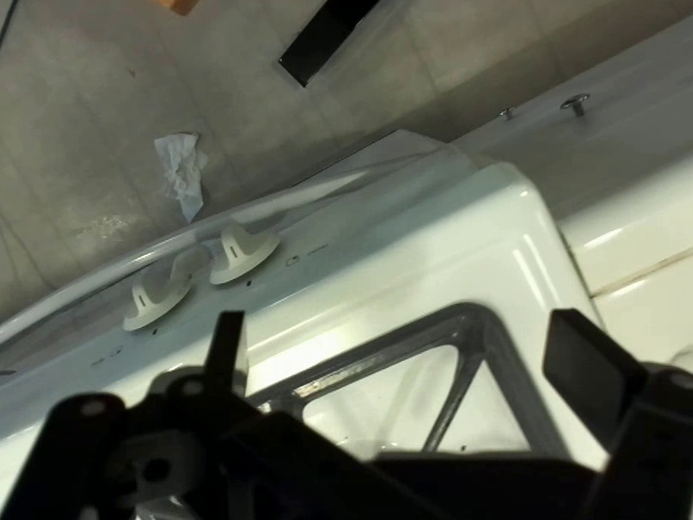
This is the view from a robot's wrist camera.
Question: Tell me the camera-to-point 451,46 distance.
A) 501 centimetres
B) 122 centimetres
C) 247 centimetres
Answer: B

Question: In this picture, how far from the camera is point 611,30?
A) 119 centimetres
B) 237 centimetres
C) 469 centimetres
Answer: A

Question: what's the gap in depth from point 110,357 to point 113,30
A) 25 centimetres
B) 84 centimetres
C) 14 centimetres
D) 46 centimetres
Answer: B

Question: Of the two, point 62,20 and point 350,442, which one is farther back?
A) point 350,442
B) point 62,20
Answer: B

